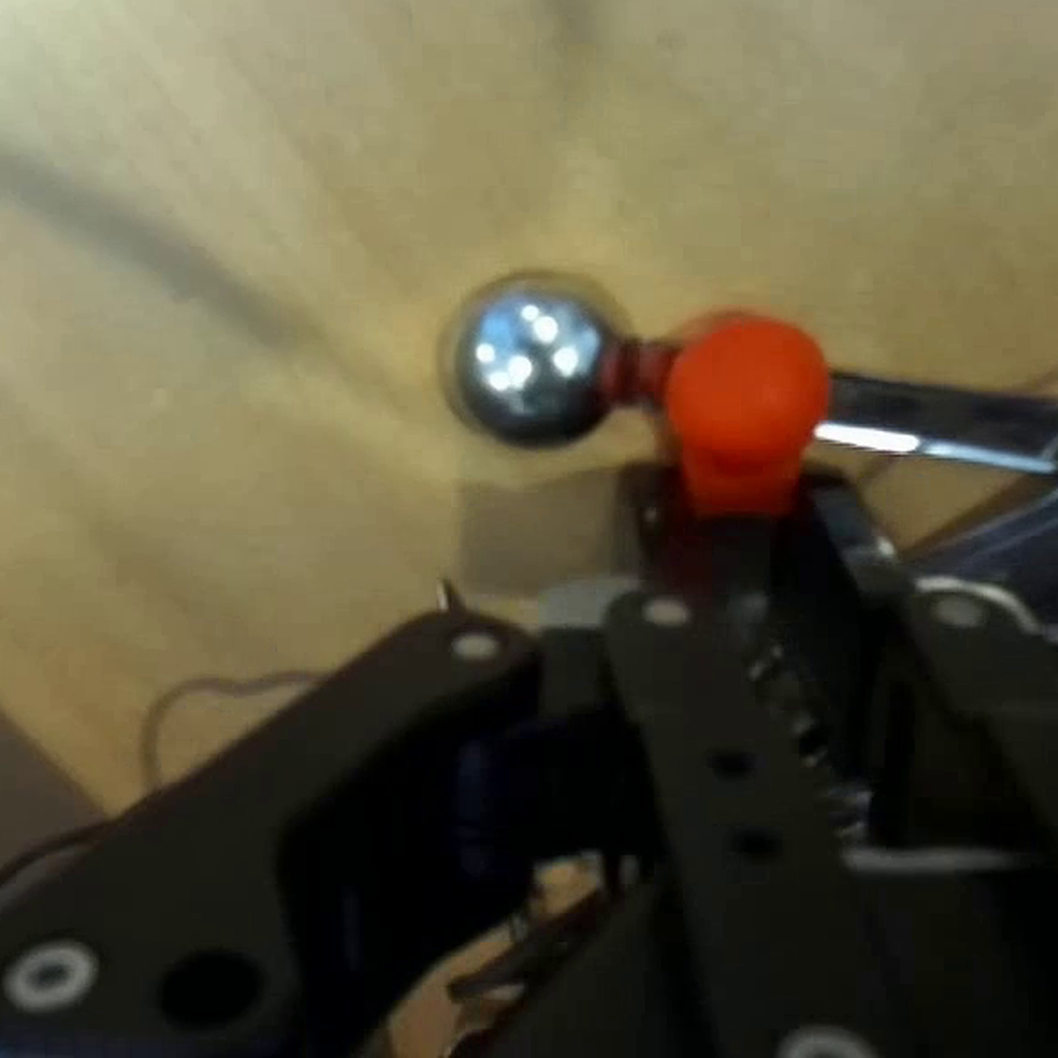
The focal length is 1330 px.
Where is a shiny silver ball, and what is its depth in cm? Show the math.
Pixel: (531, 330)
Opposite edges: (519, 445), (544, 276)
Size in pixels = √((544 − 519)² + (445 − 276)²) = 171 px
Actual size ≈ 2.1 cm
Distance from the camera = focal length × actual size ÷ size in pixels = 1330 × 2.1 ÷ 171 = 16.3 cm
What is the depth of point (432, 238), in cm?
15.5
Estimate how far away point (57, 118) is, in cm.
14.7
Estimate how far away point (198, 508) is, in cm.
16.8
